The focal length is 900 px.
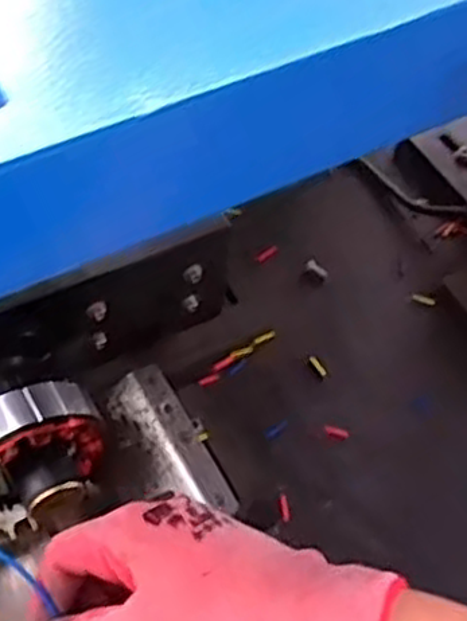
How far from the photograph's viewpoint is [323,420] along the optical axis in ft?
1.878

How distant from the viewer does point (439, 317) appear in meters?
0.619

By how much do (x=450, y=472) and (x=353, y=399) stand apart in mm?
72

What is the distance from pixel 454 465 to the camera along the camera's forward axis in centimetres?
56.2

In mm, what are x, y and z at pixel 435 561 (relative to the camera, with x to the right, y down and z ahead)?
(115, 144, 531)

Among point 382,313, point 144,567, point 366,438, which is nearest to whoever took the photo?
point 144,567

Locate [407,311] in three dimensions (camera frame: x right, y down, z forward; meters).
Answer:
(0.117, 0.000, 0.627)

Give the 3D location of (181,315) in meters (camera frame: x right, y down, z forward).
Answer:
(-0.032, 0.003, 0.545)

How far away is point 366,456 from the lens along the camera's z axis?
56.4 cm

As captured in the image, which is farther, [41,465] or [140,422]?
[140,422]

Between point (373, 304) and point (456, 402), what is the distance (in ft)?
0.298

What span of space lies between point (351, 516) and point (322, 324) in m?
0.136

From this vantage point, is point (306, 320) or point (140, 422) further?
point (306, 320)

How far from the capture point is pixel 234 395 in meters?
0.579

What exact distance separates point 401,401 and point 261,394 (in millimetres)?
88

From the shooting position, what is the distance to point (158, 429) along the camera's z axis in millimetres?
498

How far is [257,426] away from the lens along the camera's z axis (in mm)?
565

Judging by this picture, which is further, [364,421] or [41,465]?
[364,421]

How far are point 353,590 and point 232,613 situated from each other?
44 millimetres

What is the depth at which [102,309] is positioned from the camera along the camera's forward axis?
0.494 metres

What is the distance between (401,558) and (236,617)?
22.6 cm

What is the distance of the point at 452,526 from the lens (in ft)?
1.778

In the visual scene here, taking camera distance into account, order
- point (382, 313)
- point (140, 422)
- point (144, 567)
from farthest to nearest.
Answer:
point (382, 313) → point (140, 422) → point (144, 567)
